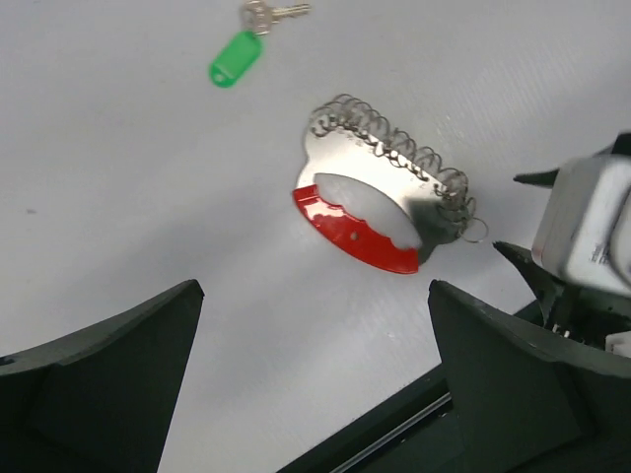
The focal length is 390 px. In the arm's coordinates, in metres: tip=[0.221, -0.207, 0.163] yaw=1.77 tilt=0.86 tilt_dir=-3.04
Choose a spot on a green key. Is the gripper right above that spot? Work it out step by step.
Green key: at (244, 48)
Where the gripper would land: (292, 257)
Error right in the picture ≈ -0.036 m
Error up in the picture ≈ 0.155 m
Picture right, in the arm's axes = (cos(yaw), sin(yaw)) = (cos(1.77), sin(1.77)) = (-0.198, 0.980)
Picture up, in the arm's axes = (-sin(yaw), cos(yaw)) = (-0.980, -0.198)
Move = error right · picture right + error up · picture up = -0.036 · (-0.198, 0.980) + 0.155 · (-0.980, -0.198) = (-0.145, -0.066) m
Goal = tip + move = (0.221, -0.207) + (-0.145, -0.066) = (0.076, -0.273) m
Distance to move = √((-0.145)² + (-0.066)²) = 0.159 m
Lined up (within 0.02 m)? 0.159 ≥ 0.02, so no
